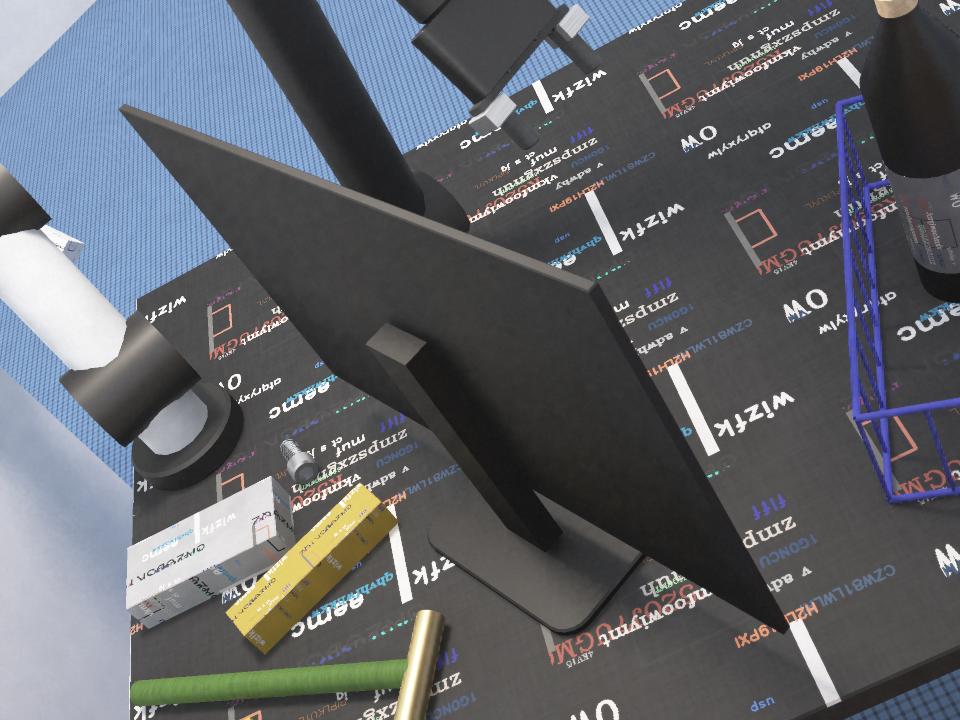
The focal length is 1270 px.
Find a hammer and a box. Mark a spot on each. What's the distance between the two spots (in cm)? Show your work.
Hammer: pixel (316, 678), depth ≈ 116.0 cm
Box: pixel (312, 568), depth ≈ 123.5 cm
Difference across the image ≈ 8.9 cm
Depth difference = 123.5 − 116.0 = 7.5 cm
Total distance = √(difference across the image² + depth difference²) = √(8.9² + 7.5²) = 11.6 cm
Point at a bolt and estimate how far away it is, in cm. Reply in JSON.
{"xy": [299, 462], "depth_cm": 135.7}
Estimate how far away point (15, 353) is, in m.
3.128
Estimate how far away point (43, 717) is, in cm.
153.9
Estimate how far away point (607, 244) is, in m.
1.413
